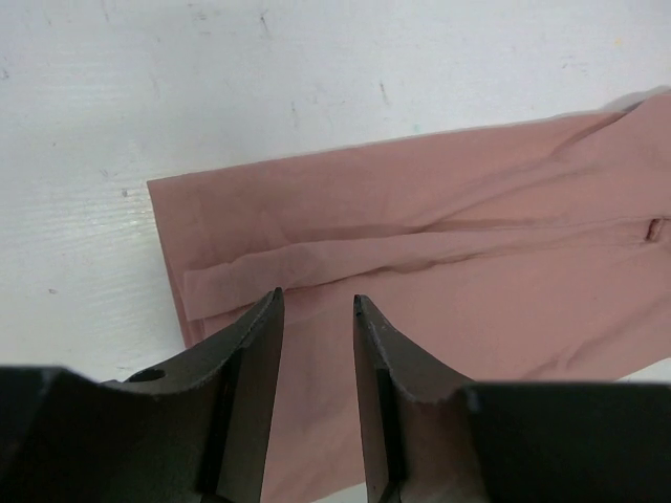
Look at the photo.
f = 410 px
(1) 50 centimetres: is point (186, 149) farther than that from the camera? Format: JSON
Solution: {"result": false}
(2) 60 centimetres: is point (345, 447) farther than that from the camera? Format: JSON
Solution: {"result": false}
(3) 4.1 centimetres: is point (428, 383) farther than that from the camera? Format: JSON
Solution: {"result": true}
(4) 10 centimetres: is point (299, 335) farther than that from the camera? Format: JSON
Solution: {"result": true}
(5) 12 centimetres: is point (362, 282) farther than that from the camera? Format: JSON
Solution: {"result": true}
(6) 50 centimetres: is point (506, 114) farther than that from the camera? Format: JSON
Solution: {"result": false}
